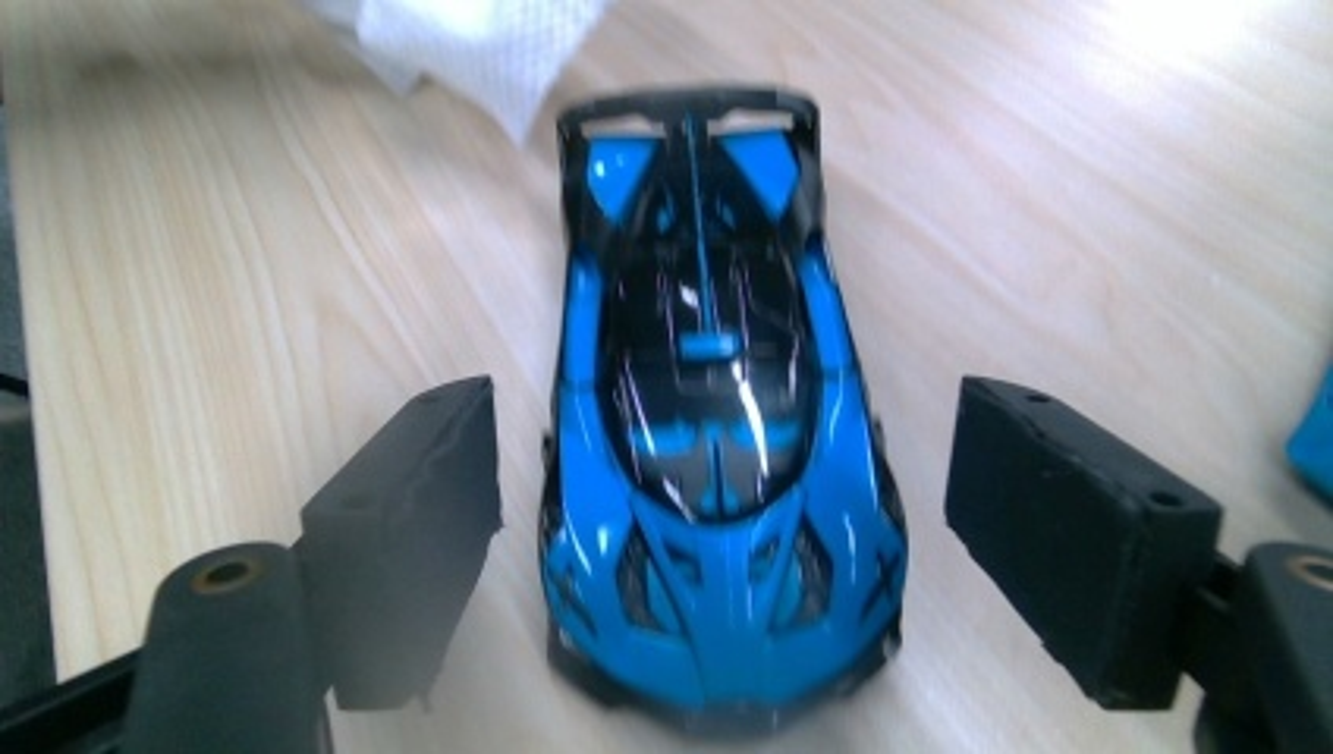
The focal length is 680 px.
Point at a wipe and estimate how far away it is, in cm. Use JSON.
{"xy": [492, 48], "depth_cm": 18.8}
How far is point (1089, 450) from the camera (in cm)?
7.1
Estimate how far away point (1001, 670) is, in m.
0.131
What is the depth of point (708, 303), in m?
0.142
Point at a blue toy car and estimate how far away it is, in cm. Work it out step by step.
Position in the image: (724, 535)
Edge pixels: (554, 403), (866, 403)
Apparent size = 866 − 554 = 312 px
Real size ≈ 6.1 cm
Depth = focal length × real size / apparent size = 680 × 6.1 / 312 = 13.3 cm
